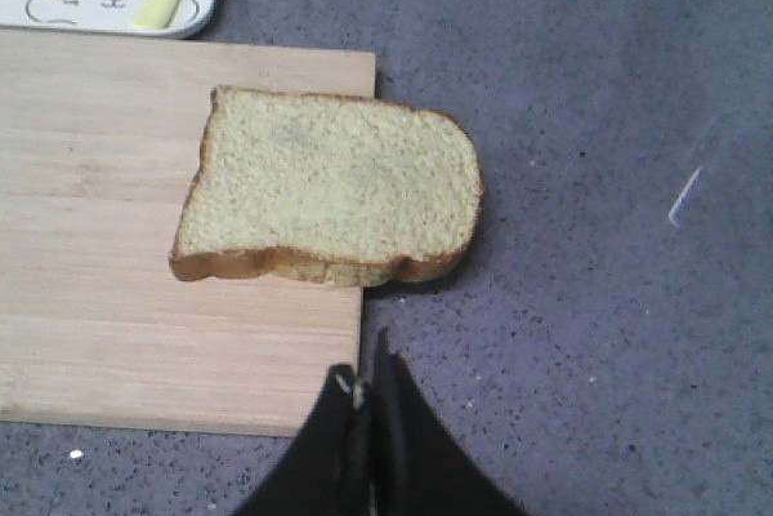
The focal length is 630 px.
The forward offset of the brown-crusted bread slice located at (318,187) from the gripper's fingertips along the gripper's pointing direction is 19 centimetres.
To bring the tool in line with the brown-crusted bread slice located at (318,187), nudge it left.
